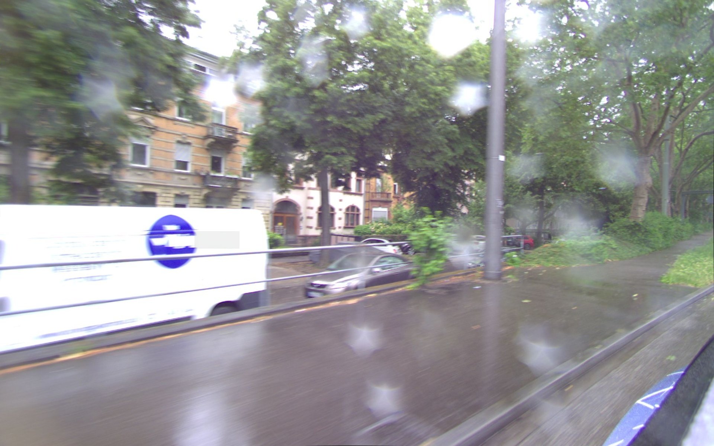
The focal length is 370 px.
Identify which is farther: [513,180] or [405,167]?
[513,180]

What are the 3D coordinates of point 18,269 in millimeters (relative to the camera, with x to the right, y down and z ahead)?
(-4344, 637, 4799)

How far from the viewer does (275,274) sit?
16322 millimetres

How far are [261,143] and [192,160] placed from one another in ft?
42.3

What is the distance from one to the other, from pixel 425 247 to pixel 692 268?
7.16 meters

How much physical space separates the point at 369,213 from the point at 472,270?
30176 millimetres

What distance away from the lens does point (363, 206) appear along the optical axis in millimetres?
39190

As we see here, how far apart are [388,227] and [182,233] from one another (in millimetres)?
29712

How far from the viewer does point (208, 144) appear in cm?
2664

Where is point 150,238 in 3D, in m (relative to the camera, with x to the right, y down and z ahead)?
(-3.27, 0.31, 5.99)

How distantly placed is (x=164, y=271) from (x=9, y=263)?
190 centimetres

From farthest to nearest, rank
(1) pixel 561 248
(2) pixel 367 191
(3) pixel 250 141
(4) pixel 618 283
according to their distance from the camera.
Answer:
(2) pixel 367 191 > (3) pixel 250 141 > (1) pixel 561 248 > (4) pixel 618 283

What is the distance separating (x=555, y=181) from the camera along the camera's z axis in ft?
127

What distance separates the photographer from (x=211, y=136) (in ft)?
85.7

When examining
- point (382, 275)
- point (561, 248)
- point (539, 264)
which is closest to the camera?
point (382, 275)

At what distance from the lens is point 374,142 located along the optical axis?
16652 millimetres

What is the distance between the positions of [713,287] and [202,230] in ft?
35.2

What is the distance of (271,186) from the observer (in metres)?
20.7

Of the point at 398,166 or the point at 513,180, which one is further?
the point at 513,180

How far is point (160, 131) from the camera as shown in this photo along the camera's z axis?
24370 millimetres

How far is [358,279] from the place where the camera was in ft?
31.8

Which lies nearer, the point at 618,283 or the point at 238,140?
the point at 618,283

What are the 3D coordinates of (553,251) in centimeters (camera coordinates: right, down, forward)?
(673, 105, 1234)
